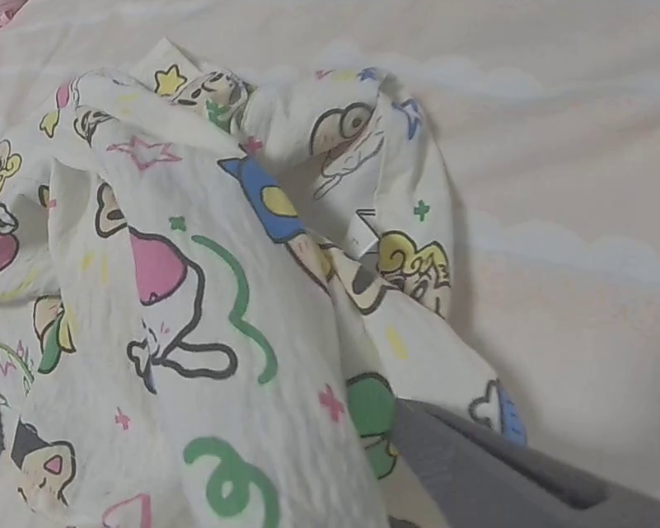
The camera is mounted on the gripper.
Point (161, 22): how much farther than point (414, 212), in cm? Round it.
13 centimeters
Point (548, 1): how much farther than point (507, 383), in cm? Round it.
5 centimeters
Point (344, 6): how much farther than point (339, 183), in cm? Round it.
6 centimeters
How far into the scene is point (527, 235), counting from the camera, in cm? Round it.
15 centimeters
From point (339, 183), how far is point (548, 1), in cm? Round it.
15 centimeters
